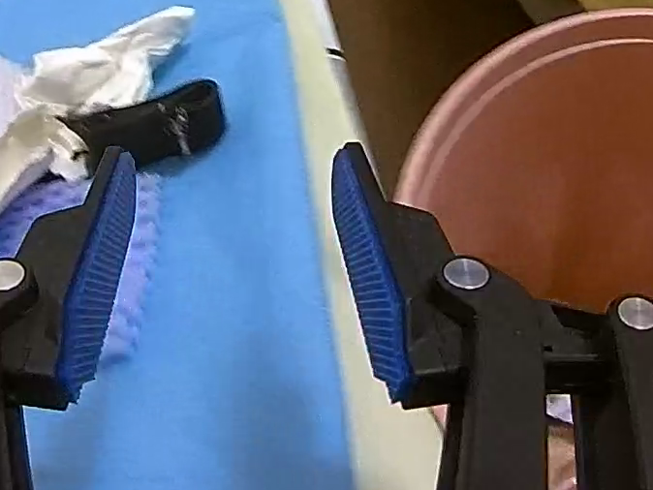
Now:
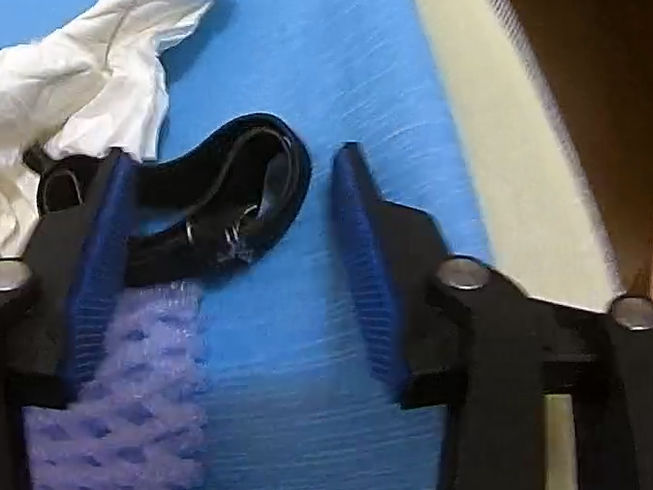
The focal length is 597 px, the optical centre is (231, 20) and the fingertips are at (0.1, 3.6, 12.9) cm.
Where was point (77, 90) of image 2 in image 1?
[102, 74]
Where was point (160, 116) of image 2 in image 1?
[145, 90]
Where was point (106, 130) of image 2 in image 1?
[115, 96]
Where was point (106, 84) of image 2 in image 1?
[117, 73]
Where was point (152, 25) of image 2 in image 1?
[146, 45]
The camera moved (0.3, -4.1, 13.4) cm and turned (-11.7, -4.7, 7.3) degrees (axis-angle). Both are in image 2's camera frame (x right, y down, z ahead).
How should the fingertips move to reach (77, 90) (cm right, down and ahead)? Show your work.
Same point in image 1: (102, 74)
Lens distortion: small
With the camera's turn undone = (102, 74) rotated by (11.7, 4.7, -7.3) degrees = (153, -35)
Parallax in y = -35 - 90 = -125 px
Pixels from centre = -35 - 20 = -55 px
Depth = (focal length × move down - pixels from centre × move ahead) / parallax = (597 × (-4.1) - (-55) × 13.4) / (-125) = (-2447.7 - (-737)) / (-125) = -1710.7 / (-125) = 13.7 cm
Right of the camera = (x - centre x) × depth / focal length = (77 - 231) × 13.7 / 597 = -3.5 cm
Down from the camera = (y - centre y) × depth / focal length = (90 - 20) × 13.7 / 597 = 1.6 cm
From the fingertips = (right, down, depth) - fingertips = (-3.5, 1.6, 13.7) - (0.1, 3.6, 12.9) = (-3.6, -2.0, 0.8) cm
Between the fingers? maybe
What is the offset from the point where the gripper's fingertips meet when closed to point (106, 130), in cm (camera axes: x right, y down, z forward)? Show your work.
Same point in image 1: (115, 96)
Lens distortion: small
With the camera's turn undone = (115, 96) rotated by (11.7, 4.7, -7.3) degrees = (168, -16)
Parallax in y = -16 - 130 = -146 px
Pixels from centre = -16 - 20 = -36 px
Depth = (focal length × move down - pixels from centre × move ahead) / parallax = (597 × (-4.1) - (-36) × 13.4) / (-146) = (-2447.7 - (-482.4)) / (-146) = -1965.3 / (-146) = 13.5 cm
Right of the camera = (x - centre x) × depth / focal length = (106 - 231) × 13.5 / 597 = -2.8 cm
Down from the camera = (y - centre y) × depth / focal length = (130 - 20) × 13.5 / 597 = 2.5 cm
From the fingertips = (right, down, depth) - fingertips = (-2.8, 2.5, 13.5) - (0.1, 3.6, 12.9) = (-2.9, -1.1, 0.6) cm
Between the fingers? maybe
